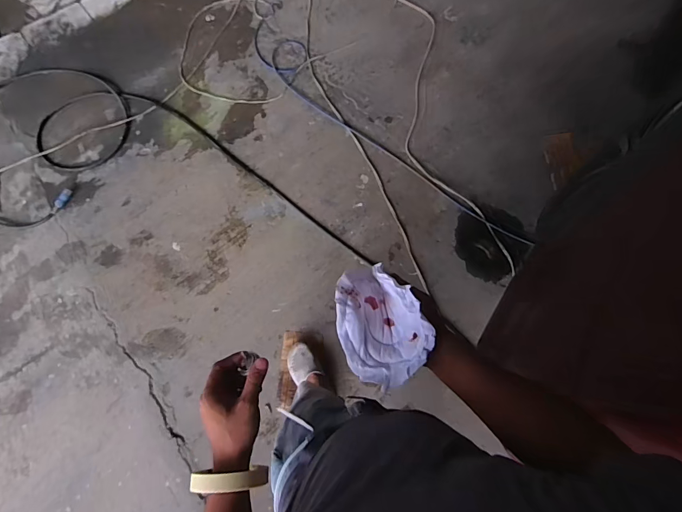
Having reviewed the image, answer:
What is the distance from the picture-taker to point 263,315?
5.048 ft

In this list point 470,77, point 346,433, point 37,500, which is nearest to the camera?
point 346,433

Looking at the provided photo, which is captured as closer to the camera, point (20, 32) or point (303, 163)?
point (303, 163)

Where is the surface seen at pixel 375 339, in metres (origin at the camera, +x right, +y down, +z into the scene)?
(0.050, 0.119, 0.543)

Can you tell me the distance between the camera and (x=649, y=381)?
21.91 inches

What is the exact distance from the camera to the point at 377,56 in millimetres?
1914

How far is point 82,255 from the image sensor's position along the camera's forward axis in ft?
5.121

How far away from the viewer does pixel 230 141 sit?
173.4 cm

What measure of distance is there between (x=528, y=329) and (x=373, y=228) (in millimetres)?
888

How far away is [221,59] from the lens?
6.120 feet

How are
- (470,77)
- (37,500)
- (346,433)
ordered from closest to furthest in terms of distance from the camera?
(346,433)
(37,500)
(470,77)

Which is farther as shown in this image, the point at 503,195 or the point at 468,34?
the point at 468,34

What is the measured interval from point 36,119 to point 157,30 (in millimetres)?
724

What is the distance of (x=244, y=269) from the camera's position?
5.175 feet

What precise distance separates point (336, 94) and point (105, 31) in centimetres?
122.7

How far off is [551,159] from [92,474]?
2330mm

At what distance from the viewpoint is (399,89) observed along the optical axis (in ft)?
6.158

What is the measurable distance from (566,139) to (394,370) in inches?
66.99

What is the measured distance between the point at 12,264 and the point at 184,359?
85.9 cm

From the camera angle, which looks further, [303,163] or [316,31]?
[316,31]

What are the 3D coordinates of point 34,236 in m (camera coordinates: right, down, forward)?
(-1.287, -0.083, 1.594)

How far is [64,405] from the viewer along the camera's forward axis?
1.467 m

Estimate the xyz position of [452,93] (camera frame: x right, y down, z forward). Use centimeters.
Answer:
(54.4, -79.3, 185.1)
